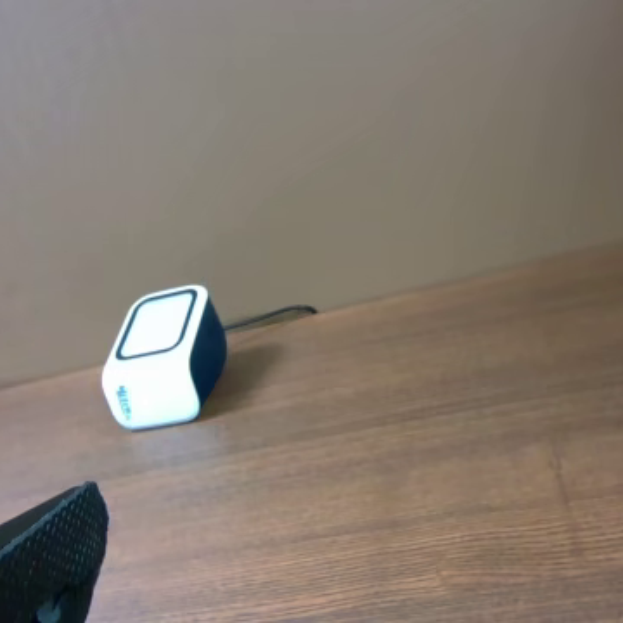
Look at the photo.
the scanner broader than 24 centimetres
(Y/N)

N

